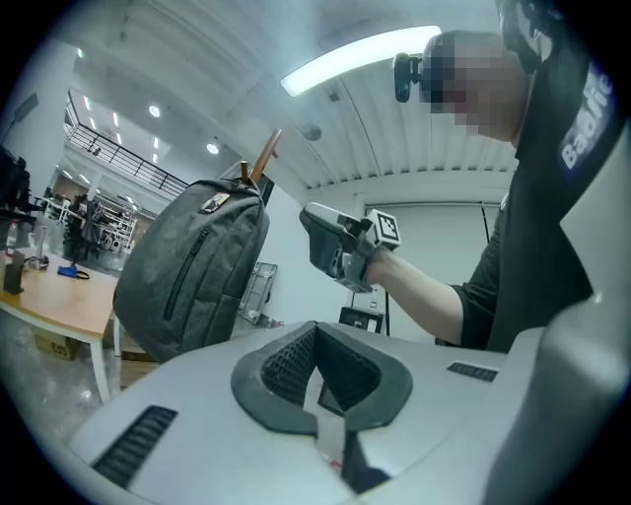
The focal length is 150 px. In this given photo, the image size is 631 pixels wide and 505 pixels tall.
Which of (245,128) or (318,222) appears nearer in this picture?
(318,222)

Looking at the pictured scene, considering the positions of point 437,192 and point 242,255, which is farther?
point 437,192

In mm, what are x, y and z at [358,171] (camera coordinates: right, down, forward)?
(642, -1224, 2060)

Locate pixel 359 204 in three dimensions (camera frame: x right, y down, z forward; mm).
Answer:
(663, -719, 2178)

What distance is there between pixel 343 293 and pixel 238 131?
8.871 ft

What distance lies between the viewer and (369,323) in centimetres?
111.1

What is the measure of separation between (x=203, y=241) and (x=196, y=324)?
0.14 meters

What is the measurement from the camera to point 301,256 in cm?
256.0

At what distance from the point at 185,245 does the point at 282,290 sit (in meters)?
2.51

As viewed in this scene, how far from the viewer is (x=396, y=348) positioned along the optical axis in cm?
6.5

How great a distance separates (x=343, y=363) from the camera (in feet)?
0.25

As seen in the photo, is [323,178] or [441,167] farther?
[323,178]

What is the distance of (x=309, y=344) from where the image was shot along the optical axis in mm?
91

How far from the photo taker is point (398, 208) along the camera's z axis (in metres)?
2.04

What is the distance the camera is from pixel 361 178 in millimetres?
2207

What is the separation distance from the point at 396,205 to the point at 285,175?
190.1 centimetres

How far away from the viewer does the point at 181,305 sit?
17.9 cm

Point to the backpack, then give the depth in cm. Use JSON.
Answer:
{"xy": [192, 265], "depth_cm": 20.0}
